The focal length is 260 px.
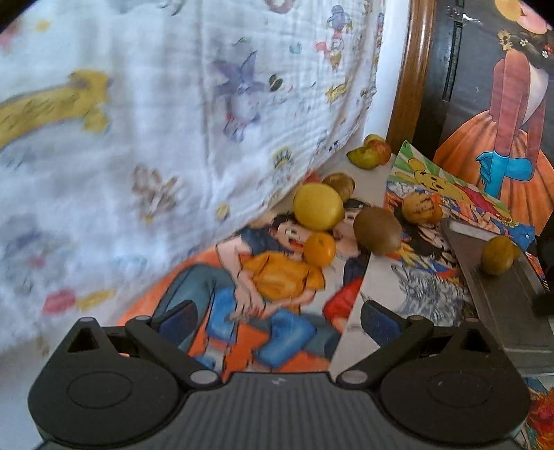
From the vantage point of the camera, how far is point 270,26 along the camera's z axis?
133 mm

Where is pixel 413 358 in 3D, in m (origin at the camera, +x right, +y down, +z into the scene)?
(0.045, 0.040, 0.071)

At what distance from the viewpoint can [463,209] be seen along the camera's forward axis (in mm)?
405

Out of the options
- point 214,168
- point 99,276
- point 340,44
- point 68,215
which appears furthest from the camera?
point 340,44

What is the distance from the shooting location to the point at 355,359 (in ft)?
0.547

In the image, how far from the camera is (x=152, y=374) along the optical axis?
5.5cm

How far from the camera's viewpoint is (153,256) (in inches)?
5.86

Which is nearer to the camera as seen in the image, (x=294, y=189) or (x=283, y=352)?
(x=283, y=352)

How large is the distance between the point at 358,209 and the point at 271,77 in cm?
25.0

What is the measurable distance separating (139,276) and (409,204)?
0.347 m

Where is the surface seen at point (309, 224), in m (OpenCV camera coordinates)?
(0.034, -0.018, 0.289)

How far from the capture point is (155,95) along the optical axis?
100 millimetres

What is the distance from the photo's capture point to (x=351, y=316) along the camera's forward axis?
20.5cm

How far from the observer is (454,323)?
0.202 metres

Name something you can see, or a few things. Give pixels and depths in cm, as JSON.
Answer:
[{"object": "yellow round fruit", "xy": [317, 207], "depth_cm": 27.9}, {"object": "white cartoon-print cloth", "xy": [139, 138], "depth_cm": 10.5}, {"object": "tan fruit", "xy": [419, 208], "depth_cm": 32.9}, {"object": "brown kiwi", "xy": [377, 230], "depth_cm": 26.2}]

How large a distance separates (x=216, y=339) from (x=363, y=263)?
17.2cm

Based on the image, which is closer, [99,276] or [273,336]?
[99,276]

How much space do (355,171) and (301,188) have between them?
0.840 feet
